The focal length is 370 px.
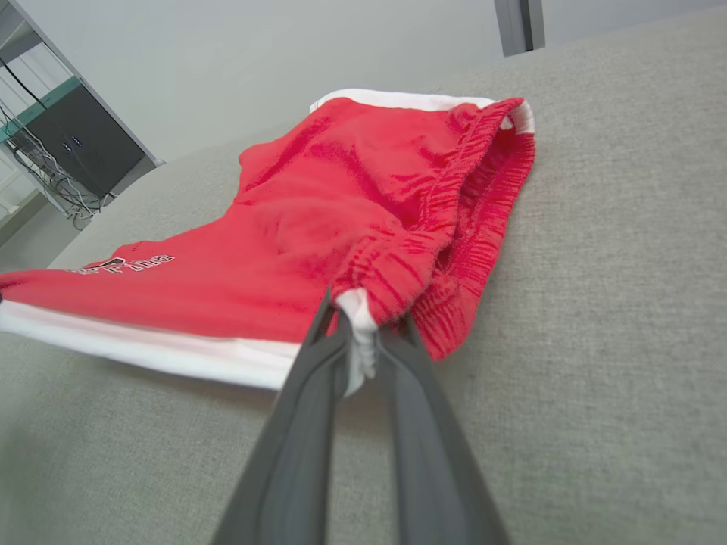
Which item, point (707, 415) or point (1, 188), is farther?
point (1, 188)

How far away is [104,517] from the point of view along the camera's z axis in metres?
0.190

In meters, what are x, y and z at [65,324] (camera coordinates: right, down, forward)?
(-0.166, 0.029, 0.204)

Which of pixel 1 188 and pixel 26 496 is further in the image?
pixel 1 188

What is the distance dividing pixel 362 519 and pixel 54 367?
299mm

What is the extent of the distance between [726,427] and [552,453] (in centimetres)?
5.2

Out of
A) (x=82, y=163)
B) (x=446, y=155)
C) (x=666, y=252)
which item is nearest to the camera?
(x=666, y=252)

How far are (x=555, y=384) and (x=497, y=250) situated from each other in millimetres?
65

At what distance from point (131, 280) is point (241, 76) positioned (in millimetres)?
714

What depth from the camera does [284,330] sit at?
0.514 feet

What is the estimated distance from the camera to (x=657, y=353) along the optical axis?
0.129 m

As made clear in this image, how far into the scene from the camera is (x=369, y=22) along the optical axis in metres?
0.617

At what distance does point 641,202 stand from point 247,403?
21.6 centimetres

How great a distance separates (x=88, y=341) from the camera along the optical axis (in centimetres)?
19.4

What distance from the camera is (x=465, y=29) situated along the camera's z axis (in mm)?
582

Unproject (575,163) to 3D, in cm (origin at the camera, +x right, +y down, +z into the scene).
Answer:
(11.6, -6.0, 19.9)

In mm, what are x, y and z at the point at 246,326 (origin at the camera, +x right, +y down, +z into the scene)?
(-52, 24, 165)

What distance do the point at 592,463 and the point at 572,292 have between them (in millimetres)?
66

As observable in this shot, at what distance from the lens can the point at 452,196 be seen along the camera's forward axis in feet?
0.577

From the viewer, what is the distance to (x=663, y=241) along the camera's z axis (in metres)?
0.151

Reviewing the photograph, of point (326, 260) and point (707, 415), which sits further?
point (326, 260)

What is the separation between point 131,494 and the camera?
0.192 meters

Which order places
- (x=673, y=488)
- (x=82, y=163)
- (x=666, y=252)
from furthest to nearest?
1. (x=82, y=163)
2. (x=666, y=252)
3. (x=673, y=488)
